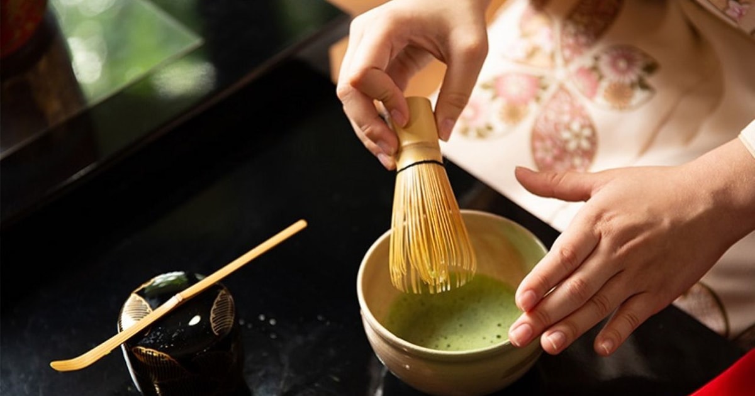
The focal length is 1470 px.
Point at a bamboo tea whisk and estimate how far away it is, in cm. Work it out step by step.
Location: (426, 212)
Edge pixels: (414, 97), (433, 293)
Size in pixels = √((433 − 414)² + (293 − 97)²) = 197 px
Actual size ≈ 11.1 cm
Depth = focal length × actual size / size in pixels = 1470 × 11.1 / 197 = 82.8 cm
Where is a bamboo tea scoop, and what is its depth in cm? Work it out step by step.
Location: (174, 303)
Edge pixels: (56, 369), (306, 222)
Size in pixels = √((306 − 56)² + (369 − 222)²) = 290 px
Actual size ≈ 16.1 cm
Depth = focal length × actual size / size in pixels = 1470 × 16.1 / 290 = 81.6 cm
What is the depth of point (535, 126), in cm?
102.6
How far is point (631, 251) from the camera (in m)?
0.822
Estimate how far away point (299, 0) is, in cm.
111.8
